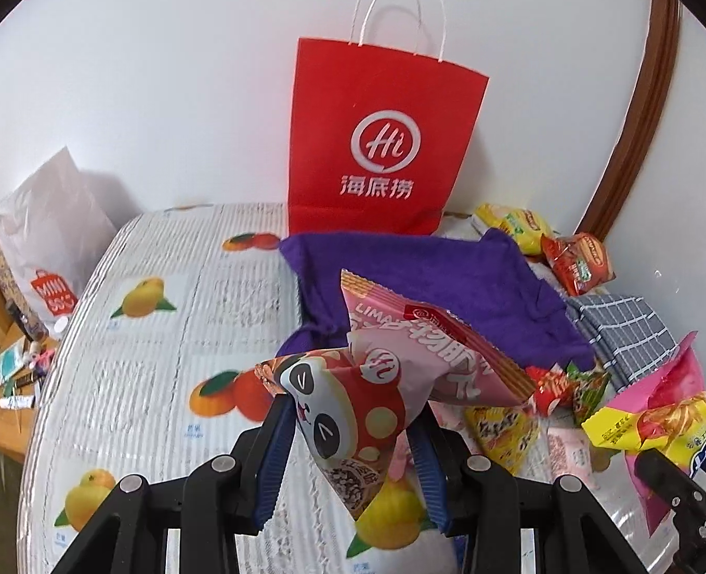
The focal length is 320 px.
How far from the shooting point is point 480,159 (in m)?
0.519

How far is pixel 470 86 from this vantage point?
31.3cm

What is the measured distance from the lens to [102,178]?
1.331 ft

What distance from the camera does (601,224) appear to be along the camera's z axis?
23.56 inches

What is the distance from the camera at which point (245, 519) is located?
55 mm

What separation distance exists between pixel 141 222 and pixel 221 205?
143 millimetres

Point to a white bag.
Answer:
(53, 230)

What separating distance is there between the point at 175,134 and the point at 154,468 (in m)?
0.454

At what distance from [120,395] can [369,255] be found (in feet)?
1.078

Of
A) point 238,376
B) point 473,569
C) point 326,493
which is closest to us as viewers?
point 473,569

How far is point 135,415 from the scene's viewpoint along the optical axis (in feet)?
0.715

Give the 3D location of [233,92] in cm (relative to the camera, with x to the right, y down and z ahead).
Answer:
(-17.0, -28.8, 38.1)

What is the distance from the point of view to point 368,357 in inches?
3.47

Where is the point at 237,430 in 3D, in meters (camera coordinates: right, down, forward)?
(-0.095, 0.115, 0.229)

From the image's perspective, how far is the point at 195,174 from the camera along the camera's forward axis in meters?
0.457

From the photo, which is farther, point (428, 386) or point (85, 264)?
point (85, 264)

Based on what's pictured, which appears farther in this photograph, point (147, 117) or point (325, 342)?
point (147, 117)

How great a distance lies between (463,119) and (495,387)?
0.367 metres

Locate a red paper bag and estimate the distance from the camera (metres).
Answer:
[381, 147], 0.364 metres
